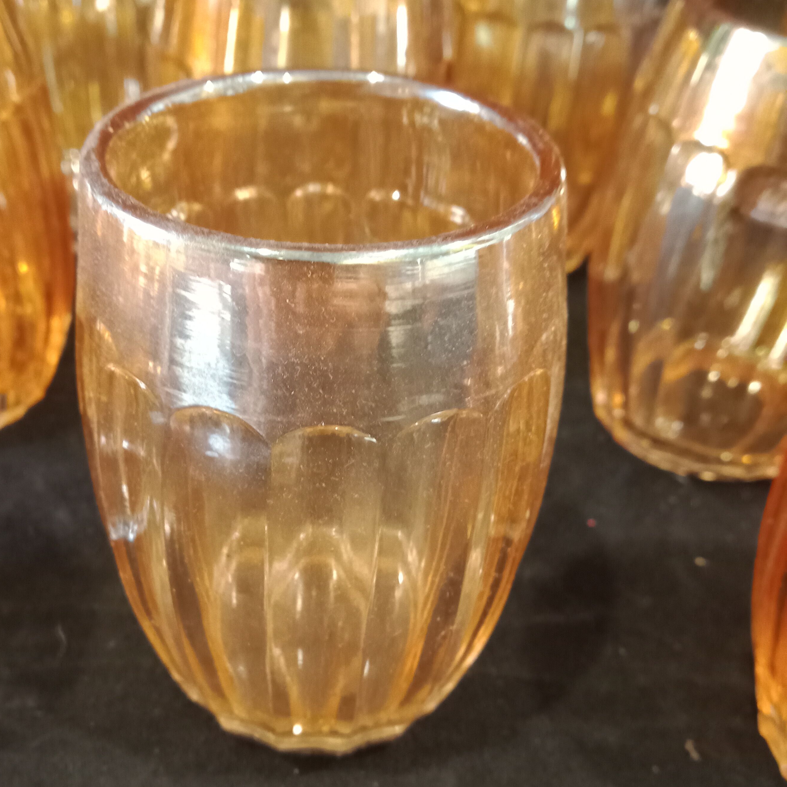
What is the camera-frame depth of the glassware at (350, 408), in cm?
16.2
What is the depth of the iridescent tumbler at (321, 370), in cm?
16.2
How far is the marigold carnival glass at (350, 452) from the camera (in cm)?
16.2
